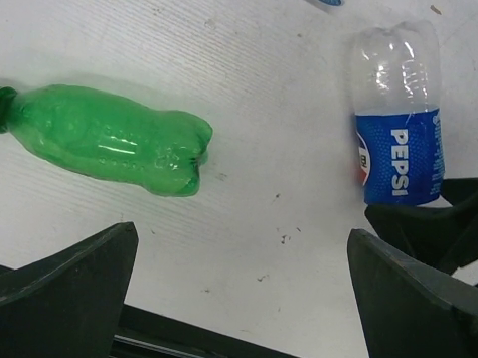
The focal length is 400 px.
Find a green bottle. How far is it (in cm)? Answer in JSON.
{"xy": [96, 134], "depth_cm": 24.6}
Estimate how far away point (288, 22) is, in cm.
31.2
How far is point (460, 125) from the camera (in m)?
0.369
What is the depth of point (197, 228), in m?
0.340
